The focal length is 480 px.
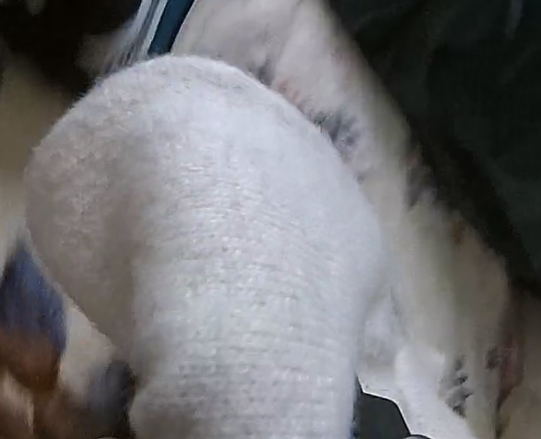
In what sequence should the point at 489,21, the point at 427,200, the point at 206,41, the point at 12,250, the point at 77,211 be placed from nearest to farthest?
the point at 77,211
the point at 12,250
the point at 206,41
the point at 489,21
the point at 427,200

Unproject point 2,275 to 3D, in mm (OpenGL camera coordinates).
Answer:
(-125, -25, -198)

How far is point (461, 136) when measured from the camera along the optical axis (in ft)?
1.565

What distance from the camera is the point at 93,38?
0.639ft

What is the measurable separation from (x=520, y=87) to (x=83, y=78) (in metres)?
0.413

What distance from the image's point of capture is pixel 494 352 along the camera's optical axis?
63.2 centimetres

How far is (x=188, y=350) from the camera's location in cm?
7.5

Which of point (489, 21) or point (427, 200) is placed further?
point (427, 200)

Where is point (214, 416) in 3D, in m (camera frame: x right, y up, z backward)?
(-0.009, -0.031, -0.071)

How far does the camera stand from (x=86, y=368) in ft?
0.705

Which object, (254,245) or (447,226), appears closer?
(254,245)

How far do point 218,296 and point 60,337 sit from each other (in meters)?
0.166

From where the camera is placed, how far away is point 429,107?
466 mm

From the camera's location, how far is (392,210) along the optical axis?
0.439 meters

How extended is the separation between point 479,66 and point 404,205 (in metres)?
0.161

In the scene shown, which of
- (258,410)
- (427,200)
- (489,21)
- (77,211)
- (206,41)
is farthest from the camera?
(427,200)

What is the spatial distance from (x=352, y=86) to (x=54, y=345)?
338 millimetres

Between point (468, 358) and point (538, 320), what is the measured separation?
1.307 ft

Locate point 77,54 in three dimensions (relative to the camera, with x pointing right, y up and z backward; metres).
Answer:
(-0.091, 0.079, -0.205)

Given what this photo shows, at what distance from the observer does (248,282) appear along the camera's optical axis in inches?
3.24

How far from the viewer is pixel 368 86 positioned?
451mm

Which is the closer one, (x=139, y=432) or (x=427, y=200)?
(x=139, y=432)
